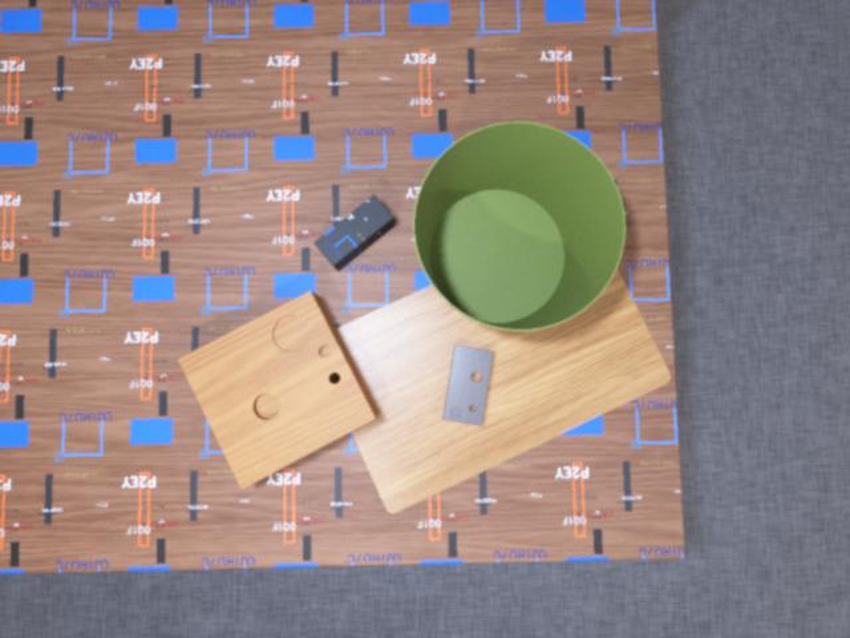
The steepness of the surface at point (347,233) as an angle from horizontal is 0 degrees.
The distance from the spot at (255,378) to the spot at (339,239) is 18 cm.
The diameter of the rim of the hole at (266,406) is 3 cm.
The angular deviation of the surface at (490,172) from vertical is 6 degrees.
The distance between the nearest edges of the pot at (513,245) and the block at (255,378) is 12 cm.
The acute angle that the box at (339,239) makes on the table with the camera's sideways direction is 39 degrees.
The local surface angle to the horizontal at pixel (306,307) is 0 degrees.
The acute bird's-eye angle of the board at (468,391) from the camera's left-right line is 81 degrees.
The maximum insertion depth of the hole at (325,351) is 1 cm.
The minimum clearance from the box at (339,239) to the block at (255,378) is 4 cm.
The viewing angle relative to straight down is 4 degrees.
